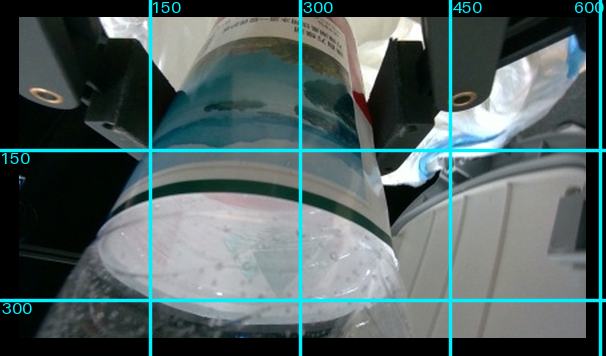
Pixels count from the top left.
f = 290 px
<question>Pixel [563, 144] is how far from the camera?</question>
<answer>129 millimeters</answer>
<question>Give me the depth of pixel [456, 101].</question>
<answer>65 millimeters</answer>
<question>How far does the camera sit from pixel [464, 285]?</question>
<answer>155 millimeters</answer>
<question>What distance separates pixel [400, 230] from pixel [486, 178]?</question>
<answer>97 millimeters</answer>
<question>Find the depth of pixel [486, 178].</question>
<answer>168 millimeters</answer>
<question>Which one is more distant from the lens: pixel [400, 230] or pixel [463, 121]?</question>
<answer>pixel [400, 230]</answer>
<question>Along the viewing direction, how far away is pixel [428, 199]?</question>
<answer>219 millimeters</answer>
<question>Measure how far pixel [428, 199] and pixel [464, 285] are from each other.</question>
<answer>77 millimeters</answer>
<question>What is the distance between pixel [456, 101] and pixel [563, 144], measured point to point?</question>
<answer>104 millimeters</answer>
